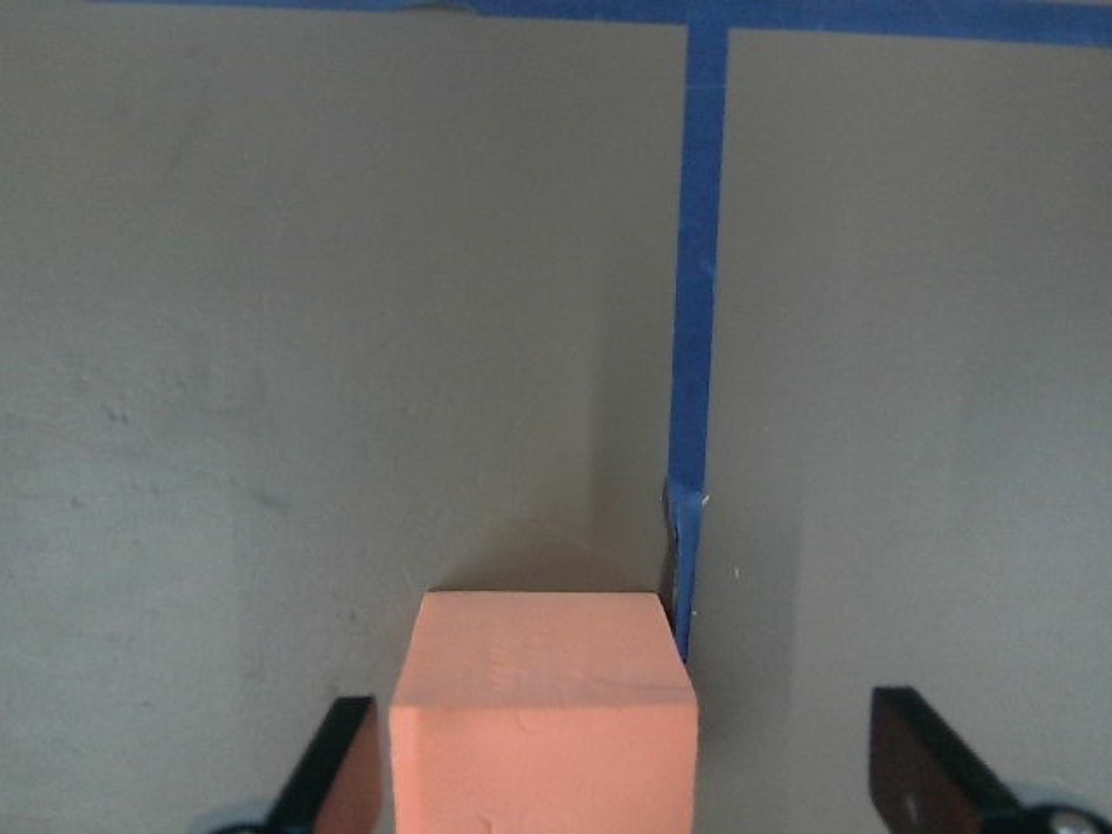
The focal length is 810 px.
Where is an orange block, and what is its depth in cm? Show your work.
Location: (542, 718)
Edge pixels: (390, 712), (697, 712)
Span in the image = 697 - 390 = 307 px
Physical span: about 5.8 cm
Depth = focal length * physical span / span in the image = 810 * 5.8 / 307 = 15.3 cm
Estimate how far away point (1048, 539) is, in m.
0.215
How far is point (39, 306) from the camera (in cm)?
19.6
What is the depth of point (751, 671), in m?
0.218
